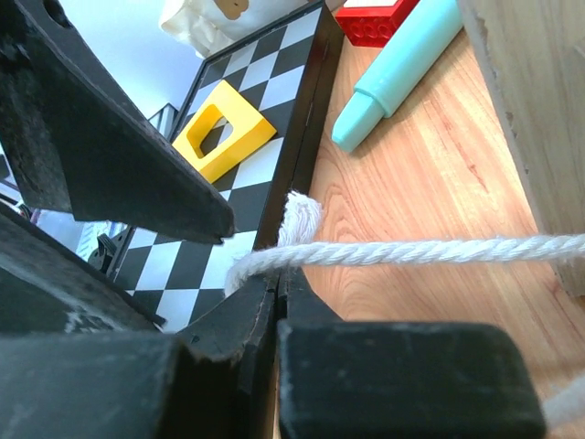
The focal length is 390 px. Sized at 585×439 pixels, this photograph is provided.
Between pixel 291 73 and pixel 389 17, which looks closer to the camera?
pixel 389 17

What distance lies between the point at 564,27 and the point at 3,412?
0.300 ft

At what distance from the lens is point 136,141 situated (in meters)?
0.114

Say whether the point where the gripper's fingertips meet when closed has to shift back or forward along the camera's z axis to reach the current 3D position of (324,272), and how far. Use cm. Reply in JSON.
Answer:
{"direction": "forward", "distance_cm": 8.6}

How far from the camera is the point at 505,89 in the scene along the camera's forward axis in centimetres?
7.5

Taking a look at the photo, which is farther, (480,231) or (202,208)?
(480,231)

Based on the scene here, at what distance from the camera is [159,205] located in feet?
0.412

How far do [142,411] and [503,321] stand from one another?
0.555 ft

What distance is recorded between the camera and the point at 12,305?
76mm

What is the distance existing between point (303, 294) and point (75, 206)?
0.085m

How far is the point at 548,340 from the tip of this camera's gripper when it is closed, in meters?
0.109

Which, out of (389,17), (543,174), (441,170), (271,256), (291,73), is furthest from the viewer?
(291,73)

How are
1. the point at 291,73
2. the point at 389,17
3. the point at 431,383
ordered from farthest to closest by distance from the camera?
1. the point at 291,73
2. the point at 389,17
3. the point at 431,383

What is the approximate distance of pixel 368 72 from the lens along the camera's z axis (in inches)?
10.00

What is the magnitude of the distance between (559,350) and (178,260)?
0.707 feet

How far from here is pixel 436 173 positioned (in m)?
0.222

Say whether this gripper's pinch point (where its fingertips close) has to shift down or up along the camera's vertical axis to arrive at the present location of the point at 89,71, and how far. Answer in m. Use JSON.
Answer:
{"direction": "up", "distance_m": 0.059}

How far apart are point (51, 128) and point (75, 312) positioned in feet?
0.225

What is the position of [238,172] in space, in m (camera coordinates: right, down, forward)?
(-0.038, -0.033, 0.273)

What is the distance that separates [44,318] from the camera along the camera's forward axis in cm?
7.7

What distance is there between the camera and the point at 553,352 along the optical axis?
0.148 metres

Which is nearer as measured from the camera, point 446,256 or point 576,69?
point 576,69

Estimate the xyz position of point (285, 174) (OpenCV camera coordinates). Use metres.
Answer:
(-0.004, -0.030, 0.257)

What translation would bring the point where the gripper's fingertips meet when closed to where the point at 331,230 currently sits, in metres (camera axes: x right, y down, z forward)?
(0.029, -0.010, 0.099)

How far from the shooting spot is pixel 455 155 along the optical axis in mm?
219

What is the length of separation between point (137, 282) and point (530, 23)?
0.276 metres

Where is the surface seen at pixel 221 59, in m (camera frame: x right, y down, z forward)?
(-0.071, -0.161, 0.394)
